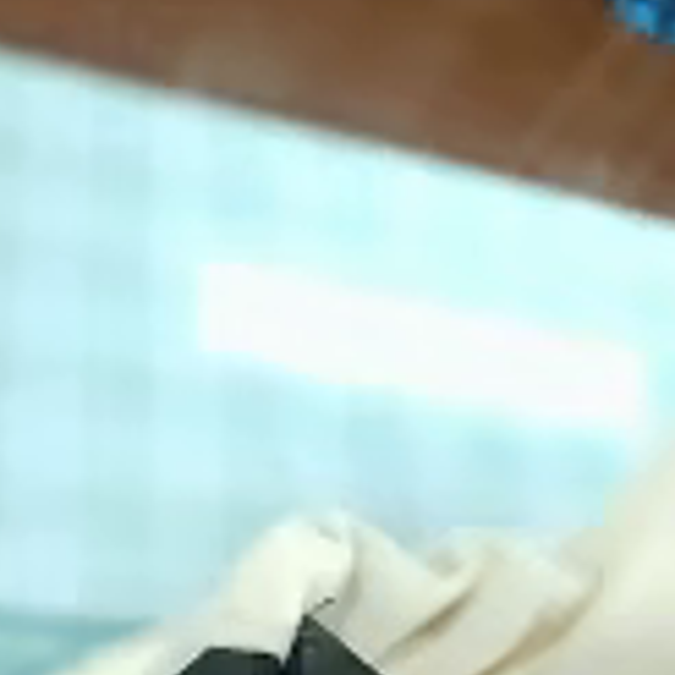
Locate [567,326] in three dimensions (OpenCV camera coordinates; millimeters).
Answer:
(151, -7, 874)

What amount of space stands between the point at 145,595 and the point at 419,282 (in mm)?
301

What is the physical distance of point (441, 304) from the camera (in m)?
0.836

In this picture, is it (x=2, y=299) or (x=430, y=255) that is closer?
(x=2, y=299)

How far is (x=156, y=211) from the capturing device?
783mm

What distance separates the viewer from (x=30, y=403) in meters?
0.669

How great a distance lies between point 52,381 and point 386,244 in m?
0.257

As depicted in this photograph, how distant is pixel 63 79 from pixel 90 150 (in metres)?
0.057

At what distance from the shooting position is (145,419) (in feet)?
2.270

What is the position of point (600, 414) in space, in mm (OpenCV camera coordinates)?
(167, 49, 839)

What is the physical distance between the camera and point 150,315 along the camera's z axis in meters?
0.735

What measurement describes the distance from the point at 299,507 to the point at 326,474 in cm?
3.0

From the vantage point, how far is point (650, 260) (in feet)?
3.115

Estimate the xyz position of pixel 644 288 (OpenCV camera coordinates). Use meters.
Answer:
(0.213, -0.034, 0.929)

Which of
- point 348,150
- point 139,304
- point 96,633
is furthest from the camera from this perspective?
point 348,150

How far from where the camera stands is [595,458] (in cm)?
81.4

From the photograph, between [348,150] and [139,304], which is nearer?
[139,304]

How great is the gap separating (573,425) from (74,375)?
316 mm

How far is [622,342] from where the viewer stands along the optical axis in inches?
34.96

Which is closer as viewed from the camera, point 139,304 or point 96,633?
point 96,633

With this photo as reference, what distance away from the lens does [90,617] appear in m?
0.611

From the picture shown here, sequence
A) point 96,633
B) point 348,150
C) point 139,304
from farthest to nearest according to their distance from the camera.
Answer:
point 348,150 → point 139,304 → point 96,633

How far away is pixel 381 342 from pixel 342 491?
0.114 meters
